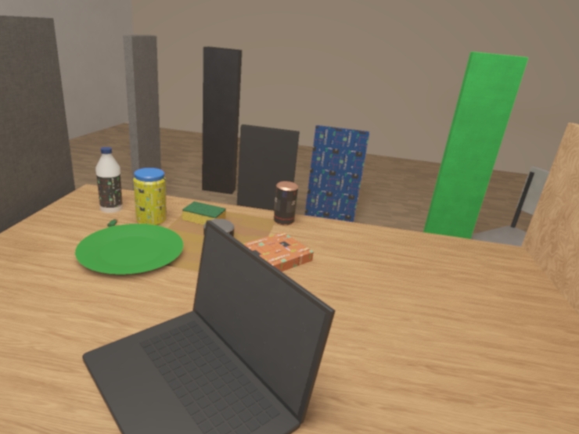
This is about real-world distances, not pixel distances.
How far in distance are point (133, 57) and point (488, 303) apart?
2454 mm

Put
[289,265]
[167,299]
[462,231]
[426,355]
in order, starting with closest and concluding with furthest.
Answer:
[426,355], [167,299], [289,265], [462,231]

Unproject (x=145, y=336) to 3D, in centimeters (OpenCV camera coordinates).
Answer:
(-26.5, 22.0, 75.1)

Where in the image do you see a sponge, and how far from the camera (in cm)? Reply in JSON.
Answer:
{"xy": [203, 213], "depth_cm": 119.6}

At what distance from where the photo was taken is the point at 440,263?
1137 mm

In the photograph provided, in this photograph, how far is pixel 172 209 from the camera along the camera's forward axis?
50.61 inches

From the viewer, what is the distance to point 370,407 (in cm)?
67.7

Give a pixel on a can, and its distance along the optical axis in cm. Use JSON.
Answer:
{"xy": [285, 203], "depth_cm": 122.2}

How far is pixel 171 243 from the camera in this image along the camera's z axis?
3.506ft

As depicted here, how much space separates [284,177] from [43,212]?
5.986 ft

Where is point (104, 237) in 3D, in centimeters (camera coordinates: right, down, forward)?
(-48.3, 5.3, 106.5)

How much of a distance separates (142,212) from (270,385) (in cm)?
67.8

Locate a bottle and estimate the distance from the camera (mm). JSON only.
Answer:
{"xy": [109, 182], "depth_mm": 1182}

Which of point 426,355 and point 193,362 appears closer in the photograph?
point 193,362

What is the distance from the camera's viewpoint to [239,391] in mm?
661

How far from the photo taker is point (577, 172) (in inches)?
42.01

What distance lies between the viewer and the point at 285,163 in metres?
2.810

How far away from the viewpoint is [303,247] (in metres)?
1.084

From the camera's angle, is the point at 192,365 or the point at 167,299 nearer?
the point at 192,365

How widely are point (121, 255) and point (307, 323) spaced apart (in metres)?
0.606

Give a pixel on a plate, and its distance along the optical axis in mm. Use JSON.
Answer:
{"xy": [129, 249], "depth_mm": 1037}
